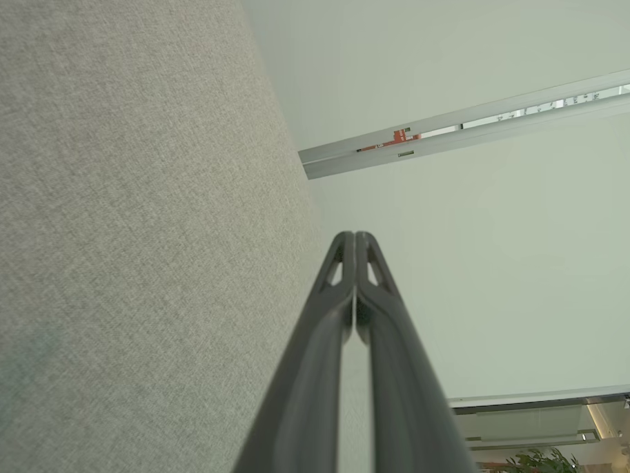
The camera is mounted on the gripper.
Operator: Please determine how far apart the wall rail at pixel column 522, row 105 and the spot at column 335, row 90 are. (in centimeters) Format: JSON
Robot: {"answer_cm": 37.7}
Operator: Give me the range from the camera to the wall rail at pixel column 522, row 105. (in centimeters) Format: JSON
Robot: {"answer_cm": 62.0}
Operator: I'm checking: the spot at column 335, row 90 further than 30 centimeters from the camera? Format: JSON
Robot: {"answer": true}
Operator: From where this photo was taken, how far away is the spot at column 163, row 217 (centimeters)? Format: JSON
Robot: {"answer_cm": 19.8}
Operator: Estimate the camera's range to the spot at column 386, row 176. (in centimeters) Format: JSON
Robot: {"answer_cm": 76.2}
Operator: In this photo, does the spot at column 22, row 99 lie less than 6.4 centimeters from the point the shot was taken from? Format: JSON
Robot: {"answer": false}
